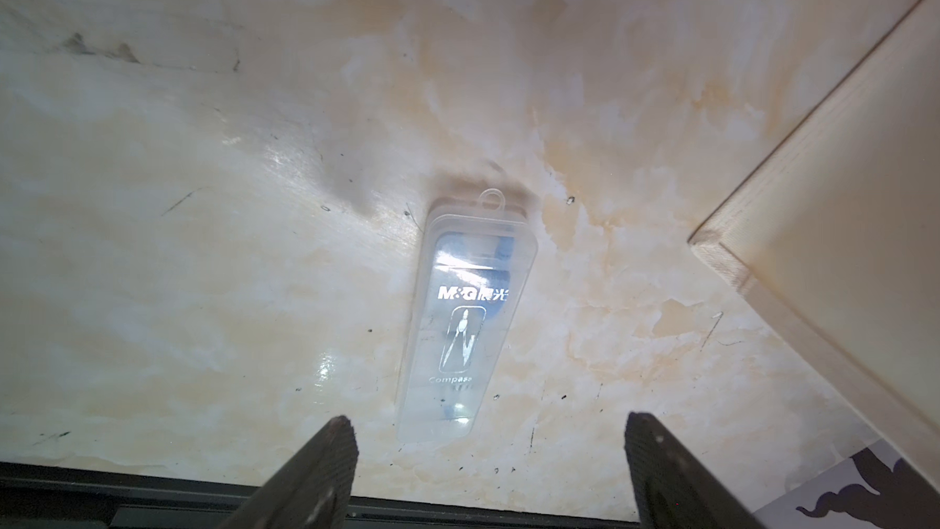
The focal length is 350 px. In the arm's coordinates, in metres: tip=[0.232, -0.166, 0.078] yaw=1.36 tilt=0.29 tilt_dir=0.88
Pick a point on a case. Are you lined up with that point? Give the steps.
Case: pixel (464, 314)
Where the gripper would land: (449, 300)
Error right in the picture ≈ 0.006 m
Error up in the picture ≈ -0.009 m
Picture right, in the arm's axes = (cos(yaw), sin(yaw)) = (cos(1.36), sin(1.36)) = (0.209, 0.978)
Picture up, in the arm's axes = (-sin(yaw), cos(yaw)) = (-0.978, 0.209)
Move = error right × picture right + error up × picture up = 0.006 × (0.209, 0.978) + (-0.009) × (-0.978, 0.209) = (0.010, 0.004) m
Goal = tip + move = (0.232, -0.166) + (0.010, 0.004) = (0.242, -0.162) m
Length of the move = √(0.010² + 0.004²) = 0.011 m
Lined up (within 0.02 m)? 0.011 < 0.02, so yes
